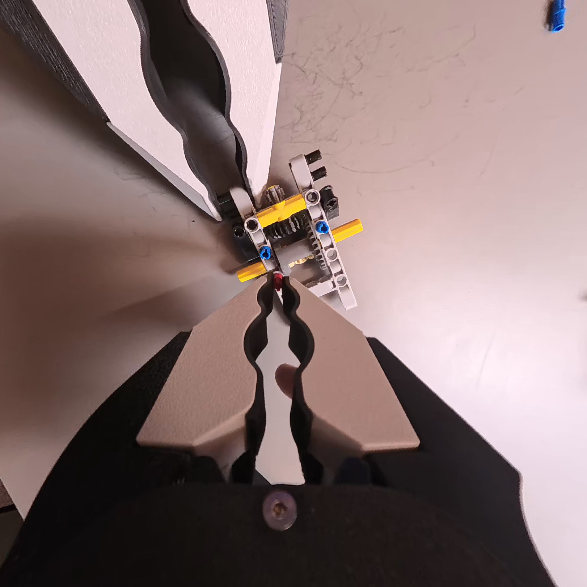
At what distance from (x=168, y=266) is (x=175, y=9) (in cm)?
12.7

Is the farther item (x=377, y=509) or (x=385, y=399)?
(x=385, y=399)

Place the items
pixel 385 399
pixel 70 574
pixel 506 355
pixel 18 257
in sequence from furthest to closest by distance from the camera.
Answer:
pixel 506 355
pixel 18 257
pixel 385 399
pixel 70 574

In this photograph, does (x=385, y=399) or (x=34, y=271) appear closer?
(x=385, y=399)

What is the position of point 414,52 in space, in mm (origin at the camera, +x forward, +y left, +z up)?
(169, -66, 132)

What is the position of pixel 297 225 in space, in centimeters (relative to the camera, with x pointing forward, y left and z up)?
(14.9, -0.1, 3.4)

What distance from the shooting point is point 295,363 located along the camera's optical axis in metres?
0.186

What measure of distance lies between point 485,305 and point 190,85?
22.0 cm

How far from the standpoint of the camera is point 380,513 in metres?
0.048

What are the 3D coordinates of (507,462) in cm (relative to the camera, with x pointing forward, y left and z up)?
(21.8, -15.8, -12.6)

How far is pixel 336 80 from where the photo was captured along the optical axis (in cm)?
16.5

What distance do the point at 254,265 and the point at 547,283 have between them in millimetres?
197

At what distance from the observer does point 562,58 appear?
182 mm

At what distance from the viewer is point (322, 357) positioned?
8.6 cm

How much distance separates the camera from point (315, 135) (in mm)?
167

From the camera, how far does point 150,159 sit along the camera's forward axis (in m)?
0.121

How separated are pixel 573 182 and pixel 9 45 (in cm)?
32.1

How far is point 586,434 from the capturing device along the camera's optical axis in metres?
0.230

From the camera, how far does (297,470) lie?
19.7 centimetres

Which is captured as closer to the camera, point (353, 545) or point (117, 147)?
point (353, 545)

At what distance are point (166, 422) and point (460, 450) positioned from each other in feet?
0.215

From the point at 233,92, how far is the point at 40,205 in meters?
0.121

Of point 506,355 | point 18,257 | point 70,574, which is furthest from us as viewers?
point 506,355
